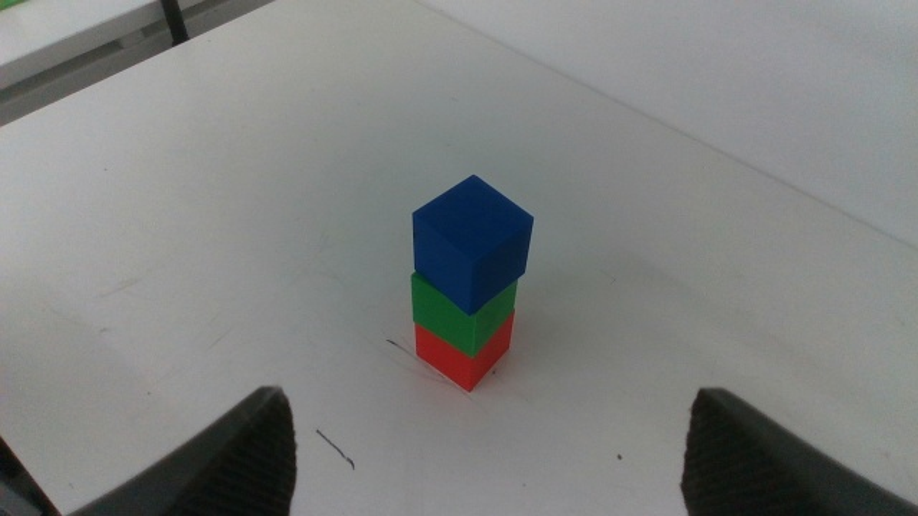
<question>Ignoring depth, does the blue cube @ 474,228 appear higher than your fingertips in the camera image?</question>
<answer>Yes.</answer>
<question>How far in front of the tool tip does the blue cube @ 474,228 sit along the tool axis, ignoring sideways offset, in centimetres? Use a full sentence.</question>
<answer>Along the tool axis, the blue cube @ 474,228 sits beyond the tool tip by 23.2cm.</answer>
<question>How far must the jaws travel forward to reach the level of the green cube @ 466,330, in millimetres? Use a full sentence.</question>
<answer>Moving straight along its axis, the tool tip reaches the level of the green cube @ 466,330 after 255mm.</answer>
